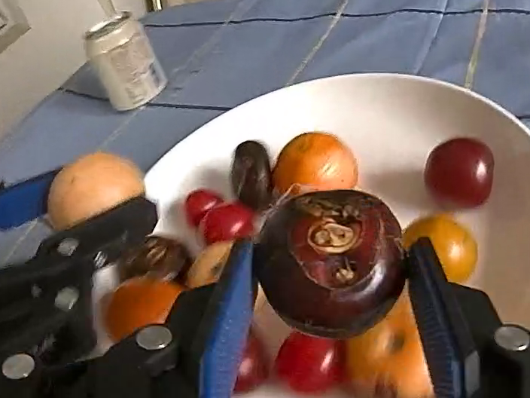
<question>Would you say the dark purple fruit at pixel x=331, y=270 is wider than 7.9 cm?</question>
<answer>no</answer>
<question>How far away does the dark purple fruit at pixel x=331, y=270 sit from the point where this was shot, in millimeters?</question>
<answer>104</answer>
